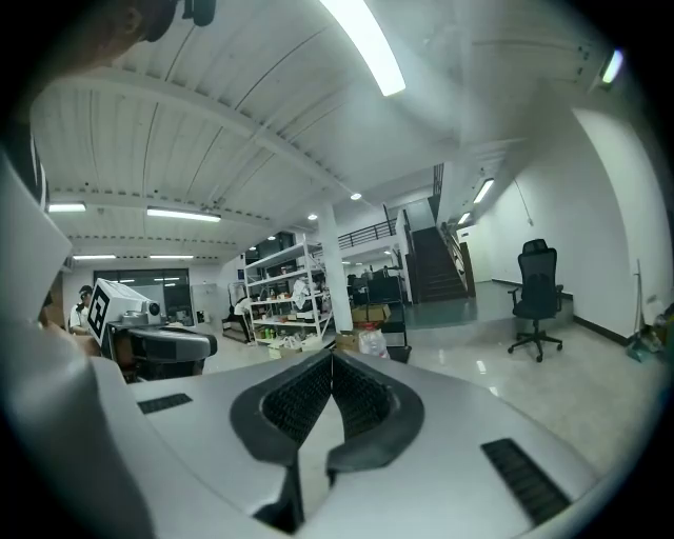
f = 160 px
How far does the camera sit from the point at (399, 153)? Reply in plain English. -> Along the camera's viewing axis, the point at (399, 153) is 1.96 m out.
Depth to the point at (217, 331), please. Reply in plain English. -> The scene depth at the point at (217, 331) is 4.96 m.
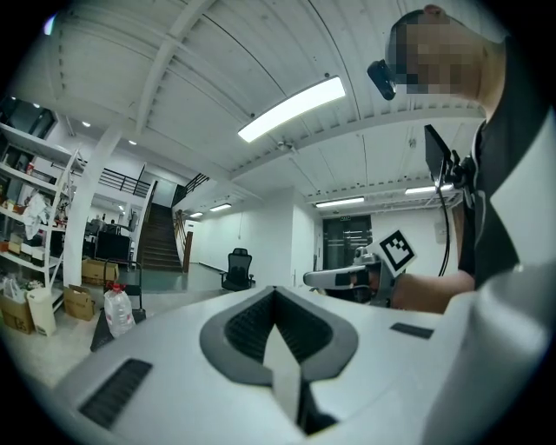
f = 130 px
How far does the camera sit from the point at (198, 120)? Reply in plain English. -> Along the camera's viewing axis, the point at (198, 120) is 1.45 m out.
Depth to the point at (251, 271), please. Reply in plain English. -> The scene depth at the point at (251, 271) is 3.51 m.
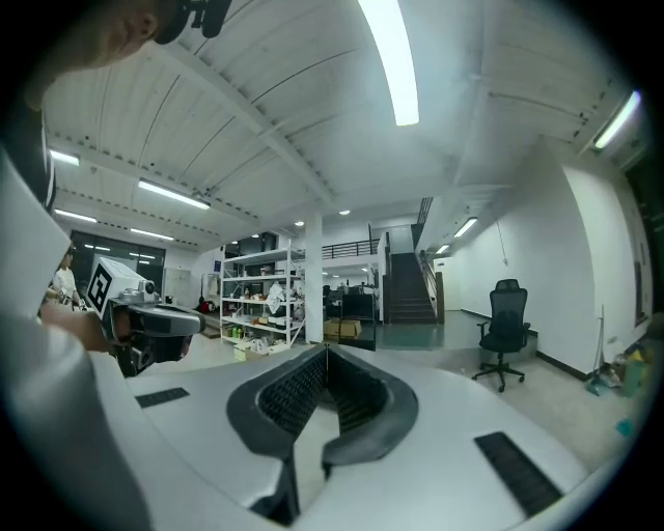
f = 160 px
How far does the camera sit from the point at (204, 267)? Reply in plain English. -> Along the camera's viewing axis, the point at (204, 267) is 5.19 m out.
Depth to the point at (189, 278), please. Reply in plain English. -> The scene depth at the point at (189, 278) is 4.58 m.
